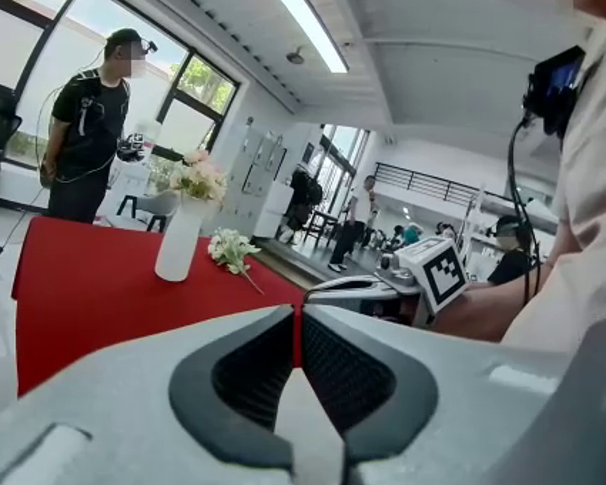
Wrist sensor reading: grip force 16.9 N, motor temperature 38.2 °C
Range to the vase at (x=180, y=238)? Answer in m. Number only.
0.53
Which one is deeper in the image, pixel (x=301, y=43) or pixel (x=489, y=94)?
pixel (x=301, y=43)
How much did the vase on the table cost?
I can't tell the vase's price from a photo.
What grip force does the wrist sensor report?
16.9 N
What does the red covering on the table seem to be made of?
Fabric, like a tablecloth
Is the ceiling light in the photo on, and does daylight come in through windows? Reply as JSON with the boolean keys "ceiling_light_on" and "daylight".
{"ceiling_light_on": true, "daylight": true}
